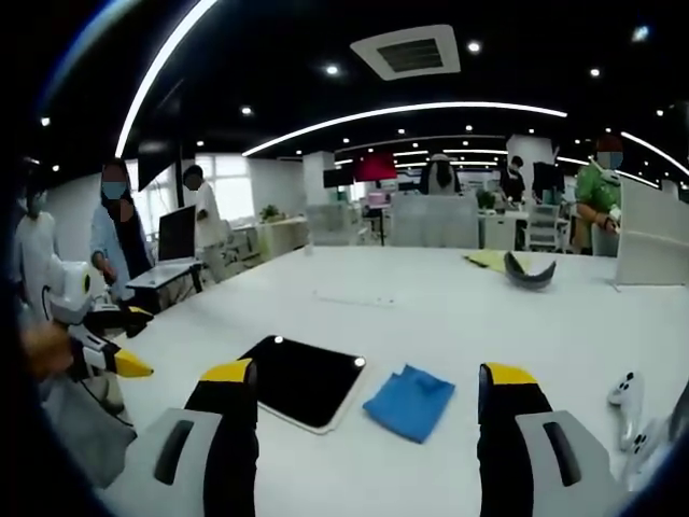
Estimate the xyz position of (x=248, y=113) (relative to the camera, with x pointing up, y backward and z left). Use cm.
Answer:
(259.7, -295.0, 188.7)

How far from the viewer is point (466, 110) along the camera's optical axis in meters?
3.711

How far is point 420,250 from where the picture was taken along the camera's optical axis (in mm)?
1067

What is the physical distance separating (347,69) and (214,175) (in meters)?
3.882

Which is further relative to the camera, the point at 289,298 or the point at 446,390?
the point at 289,298

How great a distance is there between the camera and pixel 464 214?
1.042 metres

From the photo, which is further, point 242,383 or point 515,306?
point 515,306

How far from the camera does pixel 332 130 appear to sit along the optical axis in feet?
16.711

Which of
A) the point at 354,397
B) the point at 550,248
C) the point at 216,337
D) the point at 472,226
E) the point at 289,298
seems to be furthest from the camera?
the point at 550,248

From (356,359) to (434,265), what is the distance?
1.872ft

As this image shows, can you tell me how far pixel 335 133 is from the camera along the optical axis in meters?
5.243

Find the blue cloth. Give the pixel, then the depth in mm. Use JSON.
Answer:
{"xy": [409, 402], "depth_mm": 251}

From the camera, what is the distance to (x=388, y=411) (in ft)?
0.797

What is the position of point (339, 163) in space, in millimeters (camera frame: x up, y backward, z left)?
(3070, -6432, 537)

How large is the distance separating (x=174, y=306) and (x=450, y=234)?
126.9cm

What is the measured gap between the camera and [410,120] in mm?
4587

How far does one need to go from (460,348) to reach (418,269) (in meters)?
0.454

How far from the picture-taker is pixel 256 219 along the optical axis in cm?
557.0
